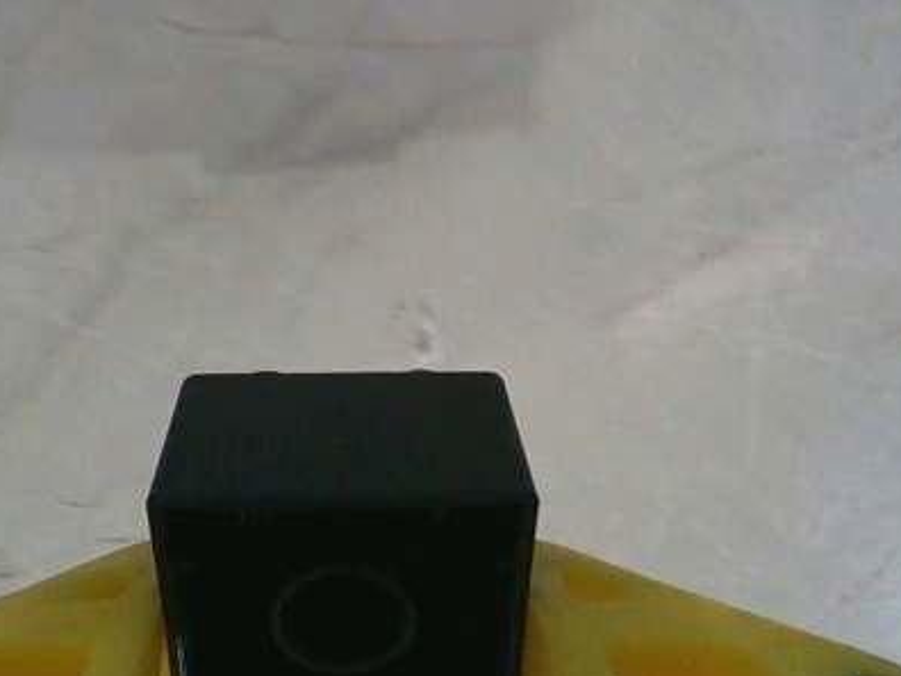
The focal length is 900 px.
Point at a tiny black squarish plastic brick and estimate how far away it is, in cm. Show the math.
Pixel: (344, 595)
Edge pixels: (161, 568), (532, 563)
Span in the image = √((532 - 161)² + (568 - 563)²) = 371 px
True span ≈ 3.2 cm
Distance = focal length × true span / span in the image = 900 × 3.2 / 371 = 7.8 cm
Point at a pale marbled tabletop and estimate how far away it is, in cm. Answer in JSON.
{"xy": [351, 48], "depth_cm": 14.4}
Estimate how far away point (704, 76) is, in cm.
14.9
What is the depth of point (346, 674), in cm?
8.1
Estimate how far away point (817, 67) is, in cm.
14.9
